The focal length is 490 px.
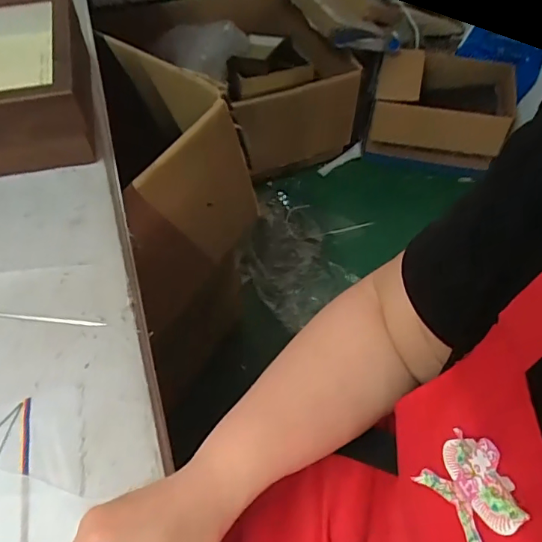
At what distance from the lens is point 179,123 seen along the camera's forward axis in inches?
33.98

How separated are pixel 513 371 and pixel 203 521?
0.191m

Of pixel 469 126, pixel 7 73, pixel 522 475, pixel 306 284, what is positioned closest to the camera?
pixel 522 475

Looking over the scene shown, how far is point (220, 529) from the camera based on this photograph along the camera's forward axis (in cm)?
28.8

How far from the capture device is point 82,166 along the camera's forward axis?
52.7 centimetres

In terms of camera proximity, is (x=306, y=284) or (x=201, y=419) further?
(x=306, y=284)

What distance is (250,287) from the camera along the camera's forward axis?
48.61 inches

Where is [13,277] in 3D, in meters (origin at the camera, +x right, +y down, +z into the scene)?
(-0.233, 0.006, 0.441)

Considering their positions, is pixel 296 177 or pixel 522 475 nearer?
pixel 522 475

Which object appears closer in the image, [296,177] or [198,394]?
[198,394]

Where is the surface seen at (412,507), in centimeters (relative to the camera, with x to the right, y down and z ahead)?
(8.6, 14.4, 29.5)

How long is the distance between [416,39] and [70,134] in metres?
1.132

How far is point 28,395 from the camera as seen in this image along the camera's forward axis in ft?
1.265

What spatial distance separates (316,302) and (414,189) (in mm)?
432

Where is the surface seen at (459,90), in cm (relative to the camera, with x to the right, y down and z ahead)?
(50.1, -48.1, 129.4)

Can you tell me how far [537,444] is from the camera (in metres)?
0.210

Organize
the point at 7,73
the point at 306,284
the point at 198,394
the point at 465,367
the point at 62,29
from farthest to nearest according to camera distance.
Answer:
the point at 306,284, the point at 198,394, the point at 7,73, the point at 62,29, the point at 465,367

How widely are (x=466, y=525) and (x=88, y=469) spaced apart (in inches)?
10.16

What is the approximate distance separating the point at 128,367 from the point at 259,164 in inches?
38.17

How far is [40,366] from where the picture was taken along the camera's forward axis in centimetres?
40.0

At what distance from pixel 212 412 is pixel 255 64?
3.195ft

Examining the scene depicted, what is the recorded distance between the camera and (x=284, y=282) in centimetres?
119.2

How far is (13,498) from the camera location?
0.340m
